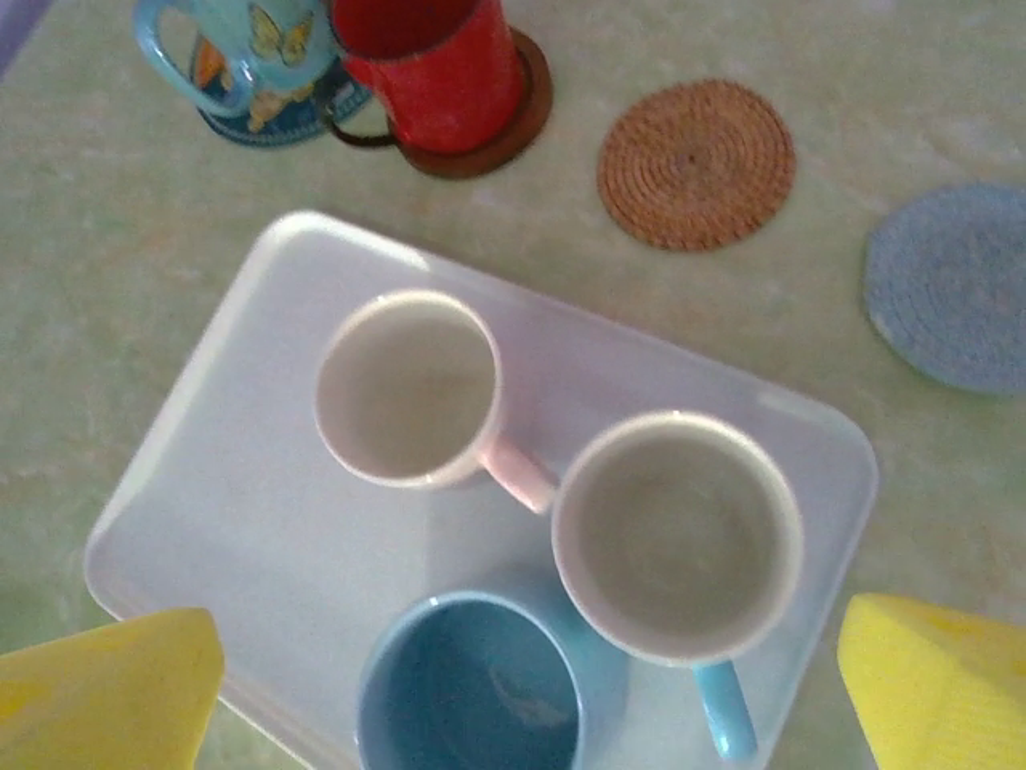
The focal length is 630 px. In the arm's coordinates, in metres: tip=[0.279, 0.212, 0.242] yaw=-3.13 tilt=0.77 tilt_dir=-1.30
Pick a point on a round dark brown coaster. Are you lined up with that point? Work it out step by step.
Round dark brown coaster: at (696, 164)
Where the gripper would land, going straight down: (628, 602)
Error right in the image ≈ 0.049 m
Error up in the image ≈ 0.229 m
Image right, in the arm's axes = (cos(yaw), sin(yaw)) = (cos(-3.13), sin(-3.13)) = (-1.000, -0.012)
Image up, in the arm's axes = (-sin(yaw), cos(yaw)) = (0.012, -1.000)
Move = error right · image right + error up · image up = 0.049 · (-1.000, -0.012) + 0.229 · (0.012, -1.000) = (-0.046, -0.230) m
New position = tip + move = (0.279, 0.212) + (-0.046, -0.230) = (0.233, -0.018) m
Distance to move = √((-0.046)² + (-0.230)²) = 0.235 m
Lined up (within 0.02 m)? 0.235 ≥ 0.02, so no
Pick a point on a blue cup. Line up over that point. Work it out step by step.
Blue cup: at (489, 677)
Where the gripper would land, going straight down: (628, 602)
Error right in the image ≈ -0.078 m
Error up in the image ≈ -0.036 m
Image right, in the arm's axes = (cos(yaw), sin(yaw)) = (cos(-3.13), sin(-3.13)) = (-1.000, -0.012)
Image up, in the arm's axes = (-sin(yaw), cos(yaw)) = (0.012, -1.000)
Move = error right · image right + error up · image up = -0.078 · (-1.000, -0.012) + (-0.036) · (0.012, -1.000) = (0.078, 0.037) m
New position = tip + move = (0.279, 0.212) + (0.078, 0.037) = (0.357, 0.249) m
Distance to move = √(0.078² + 0.037²) = 0.086 m
Lined up before the move (within 0.02 m)? 0.086 ≥ 0.02, so no
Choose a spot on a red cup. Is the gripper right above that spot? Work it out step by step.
Red cup: at (436, 60)
Where the gripper would land, going straight down: (628, 602)
Error right in the image ≈ -0.073 m
Error up in the image ≈ 0.256 m
Image right, in the arm's axes = (cos(yaw), sin(yaw)) = (cos(-3.13), sin(-3.13)) = (-1.000, -0.012)
Image up, in the arm's axes = (-sin(yaw), cos(yaw)) = (0.012, -1.000)
Move = error right · image right + error up · image up = -0.073 · (-1.000, -0.012) + 0.256 · (0.012, -1.000) = (0.076, -0.255) m
New position = tip + move = (0.279, 0.212) + (0.076, -0.255) = (0.355, -0.043) m
Distance to move = √(0.076² + (-0.255)²) = 0.266 m
Lined up (within 0.02 m)? 0.266 ≥ 0.02, so no
